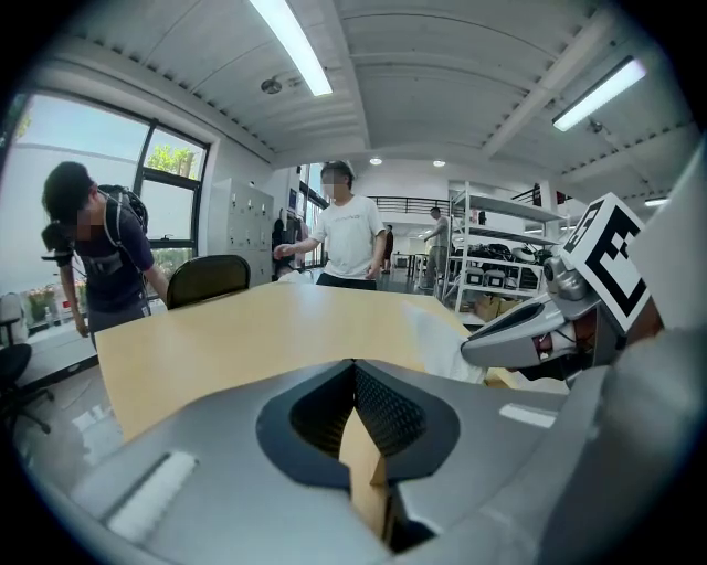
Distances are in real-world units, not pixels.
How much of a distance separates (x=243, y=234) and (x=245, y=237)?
5.7cm

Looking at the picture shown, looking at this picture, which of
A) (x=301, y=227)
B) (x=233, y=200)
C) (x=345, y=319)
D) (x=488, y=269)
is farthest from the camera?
(x=301, y=227)

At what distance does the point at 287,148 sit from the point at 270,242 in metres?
1.745

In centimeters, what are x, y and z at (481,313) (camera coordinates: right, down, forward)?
(177.1, 45.9, 196.5)

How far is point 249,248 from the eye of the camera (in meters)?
2.000

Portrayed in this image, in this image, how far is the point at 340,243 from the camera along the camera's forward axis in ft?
3.791

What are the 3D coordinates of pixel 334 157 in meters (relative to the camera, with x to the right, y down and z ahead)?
(-0.319, -2.033, 2.346)

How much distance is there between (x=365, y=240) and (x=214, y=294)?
933 mm

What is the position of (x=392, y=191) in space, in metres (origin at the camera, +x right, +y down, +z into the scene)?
(1.301, -3.001, 5.086)

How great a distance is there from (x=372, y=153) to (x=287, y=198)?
201.8 centimetres

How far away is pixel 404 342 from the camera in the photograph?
37.3 centimetres

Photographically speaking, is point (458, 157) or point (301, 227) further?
point (301, 227)

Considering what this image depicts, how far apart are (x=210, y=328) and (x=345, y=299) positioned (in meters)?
0.511

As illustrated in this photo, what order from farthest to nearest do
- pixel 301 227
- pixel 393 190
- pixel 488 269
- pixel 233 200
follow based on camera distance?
1. pixel 393 190
2. pixel 301 227
3. pixel 488 269
4. pixel 233 200

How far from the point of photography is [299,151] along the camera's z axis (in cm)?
236.7

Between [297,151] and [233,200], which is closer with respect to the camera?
[233,200]

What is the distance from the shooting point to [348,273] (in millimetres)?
1213

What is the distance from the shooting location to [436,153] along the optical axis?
202.8 cm

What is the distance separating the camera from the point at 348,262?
1.180m

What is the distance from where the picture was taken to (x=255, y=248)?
6.943ft

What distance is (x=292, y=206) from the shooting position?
3466mm

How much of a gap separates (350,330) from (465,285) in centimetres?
205.3

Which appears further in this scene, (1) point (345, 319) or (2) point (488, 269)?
(2) point (488, 269)
